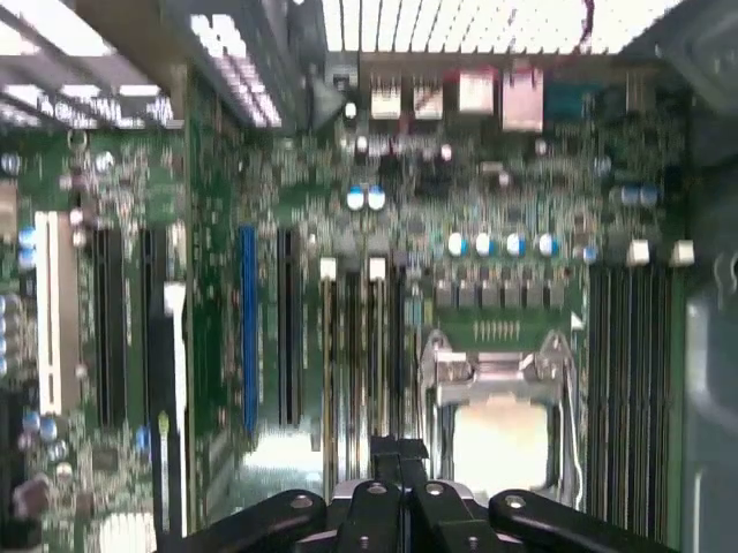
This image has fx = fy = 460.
- depth of the socket at (496, 427): 20.7 cm
- nearer of the spot at (220, 294) and the spot at (708, 315): The spot at (220, 294)
- the spot at (145, 363) depth: 20.6 cm
- the spot at (204, 129) distance from the spot at (457, 59): 10.0 cm
- the spot at (457, 59) distance from viewpoint: 17.8 cm
- the spot at (204, 129) distance to camera: 15.0 cm
